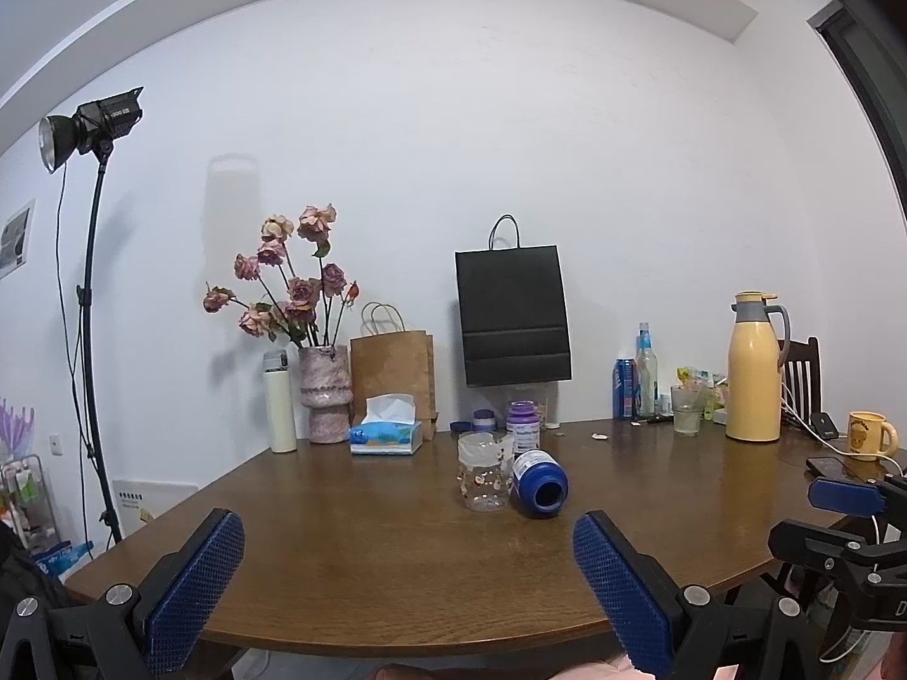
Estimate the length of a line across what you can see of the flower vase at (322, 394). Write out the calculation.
Physical size: about 12.5 cm
Endpoints: (301, 396), (352, 393)
Size in pixels = sqrt((352 - 301)^2 + (396 - 393)^2) = 51 px
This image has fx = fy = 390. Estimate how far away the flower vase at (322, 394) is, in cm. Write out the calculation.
Depth = focal length * physical size / size in pixels = 390 * 12.5 / 51 = 95.6 cm
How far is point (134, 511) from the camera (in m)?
1.127
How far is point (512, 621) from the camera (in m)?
0.251
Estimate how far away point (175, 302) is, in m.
1.035
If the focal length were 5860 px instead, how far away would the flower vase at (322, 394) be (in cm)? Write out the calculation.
Depth = focal length * physical size / size in pixels = 5860 * 12.5 / 51 = 1436.3 cm
